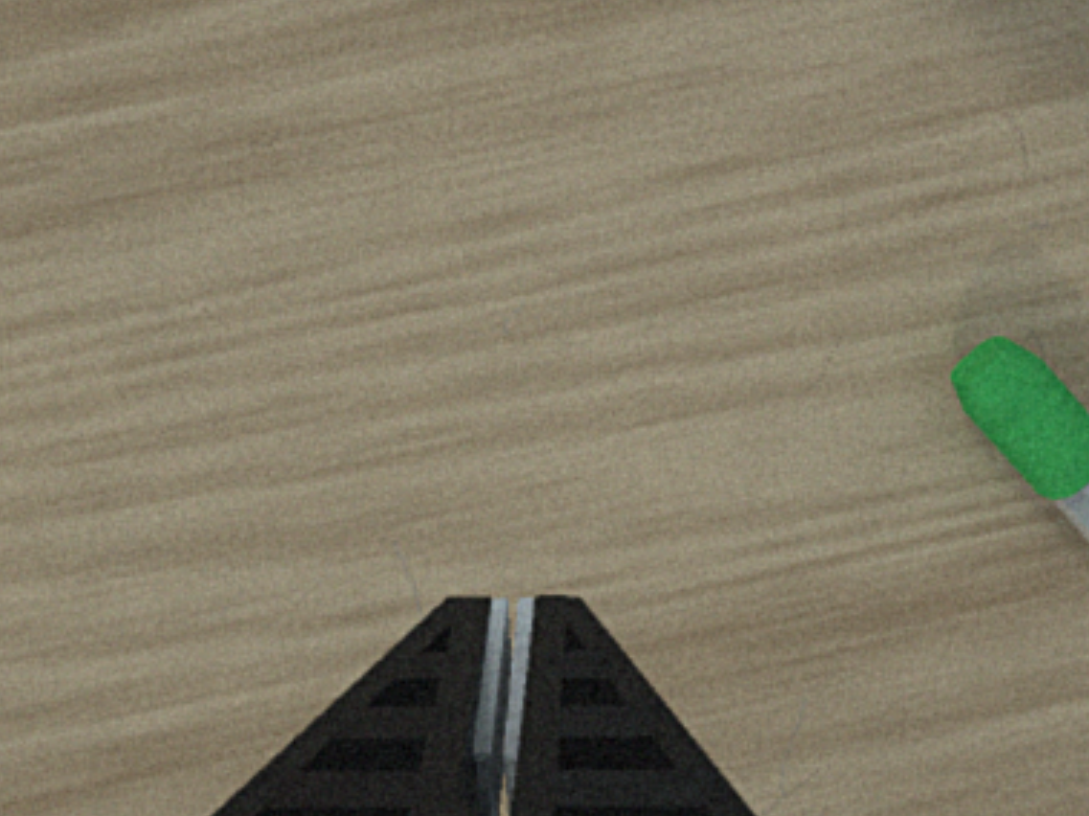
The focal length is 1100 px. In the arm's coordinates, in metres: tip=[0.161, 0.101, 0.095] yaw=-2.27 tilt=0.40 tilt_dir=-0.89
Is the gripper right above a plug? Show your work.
Plug: pixel (1055, 443)
Going straight down, the gripper lands at: (516, 487)
Gap right in the image ≈ 0.087 m
Gap up in the image ≈ 0.008 m
Image right, in the arm's axes = (cos(yaw), sin(yaw)) = (cos(-2.27), sin(-2.27)) = (-0.644, -0.765)
Image up, in the arm's axes = (-sin(yaw), cos(yaw)) = (0.765, -0.644)
Move = gap right * image right + gap up * image up = 0.087 * (-0.644, -0.765) + 0.008 * (0.765, -0.644) = (-0.050, -0.072) m
Goal = tip + move = (0.161, 0.101) + (-0.050, -0.072) = (0.111, 0.029) m
Length of the move = sqrt((-0.050)^2 + (-0.072)^2) = 0.088 m
Lined up (within 0.02 m)? 0.088 >= 0.02, so no
